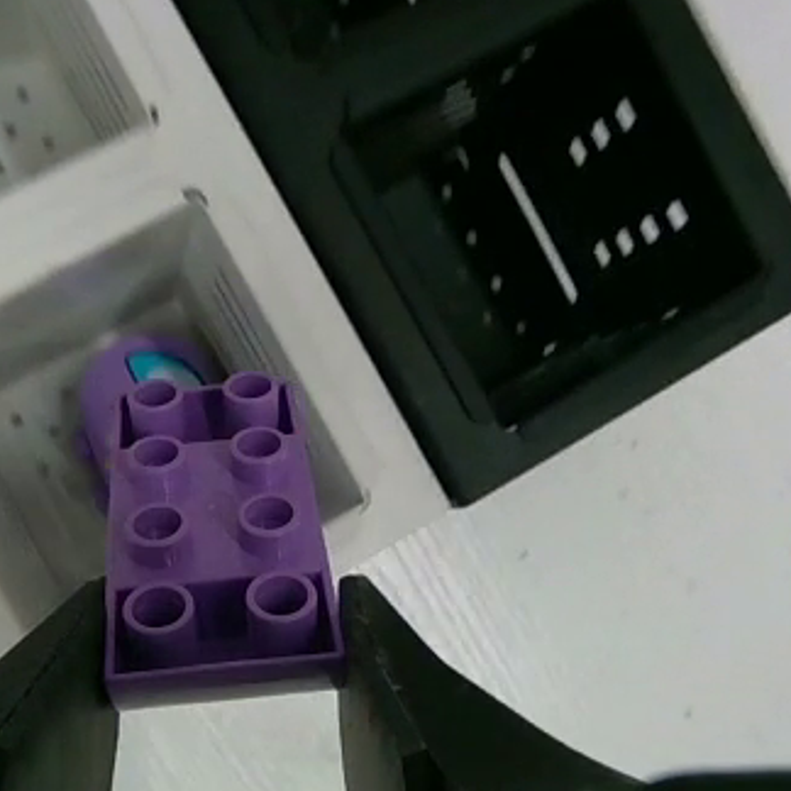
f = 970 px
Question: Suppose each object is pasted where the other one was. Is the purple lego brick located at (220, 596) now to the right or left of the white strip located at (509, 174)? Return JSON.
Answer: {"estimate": "right"}

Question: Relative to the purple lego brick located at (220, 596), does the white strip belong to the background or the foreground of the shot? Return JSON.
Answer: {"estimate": "the background"}

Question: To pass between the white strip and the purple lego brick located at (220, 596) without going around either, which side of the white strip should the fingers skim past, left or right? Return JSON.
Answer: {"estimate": "left"}

